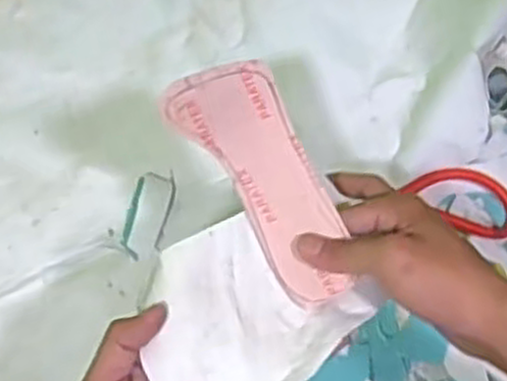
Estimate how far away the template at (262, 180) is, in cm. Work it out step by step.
Edge pixels: (204, 70), (321, 303)
True size ≈ 15.7 cm
Apparent size = √((321 − 204)² + (303 − 70)²) = 261 px
Focal length ≈ 780 px
Distance from the camera = focal length × true size / apparent size = 780 × 15.7 / 261 = 46.9 cm
